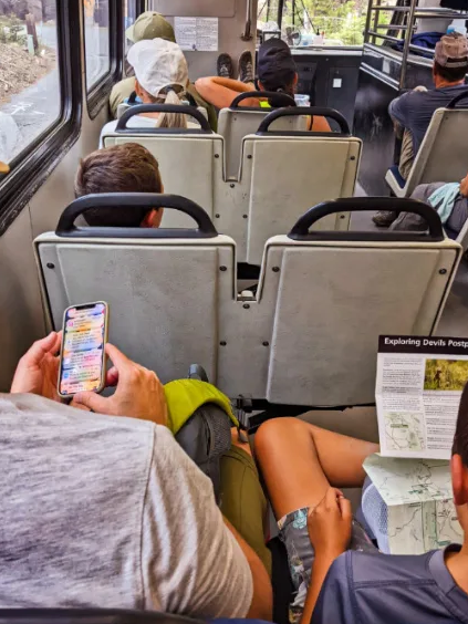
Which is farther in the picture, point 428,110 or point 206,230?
point 428,110

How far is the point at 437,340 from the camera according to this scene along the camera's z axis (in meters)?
1.31

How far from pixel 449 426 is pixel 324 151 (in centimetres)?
151

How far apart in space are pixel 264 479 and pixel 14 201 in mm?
1153

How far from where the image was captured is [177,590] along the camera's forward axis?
619mm

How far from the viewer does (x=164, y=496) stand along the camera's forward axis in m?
0.59

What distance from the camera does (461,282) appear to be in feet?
11.4

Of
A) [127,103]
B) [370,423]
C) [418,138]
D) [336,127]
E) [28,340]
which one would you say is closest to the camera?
[28,340]

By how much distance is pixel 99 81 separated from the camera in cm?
412

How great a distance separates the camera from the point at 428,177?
3482 millimetres

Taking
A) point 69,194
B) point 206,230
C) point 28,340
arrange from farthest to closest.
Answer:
point 69,194, point 28,340, point 206,230

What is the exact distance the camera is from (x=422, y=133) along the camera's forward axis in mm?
3931

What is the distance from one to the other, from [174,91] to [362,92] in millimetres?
3534

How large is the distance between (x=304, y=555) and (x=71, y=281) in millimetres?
845

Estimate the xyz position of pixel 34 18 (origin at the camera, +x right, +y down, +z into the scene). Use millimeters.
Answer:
(-857, -1264, 2423)

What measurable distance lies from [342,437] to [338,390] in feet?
0.47

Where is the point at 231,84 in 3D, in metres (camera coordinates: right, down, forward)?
(-0.02, -1.61, 4.01)

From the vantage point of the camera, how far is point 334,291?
4.86ft

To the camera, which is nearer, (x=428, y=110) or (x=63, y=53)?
(x=63, y=53)

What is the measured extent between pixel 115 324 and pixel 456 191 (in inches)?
90.8

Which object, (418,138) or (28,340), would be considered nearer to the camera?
(28,340)

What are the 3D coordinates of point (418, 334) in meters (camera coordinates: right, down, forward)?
(0.52, 0.06, 1.63)

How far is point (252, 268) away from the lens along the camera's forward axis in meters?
2.97
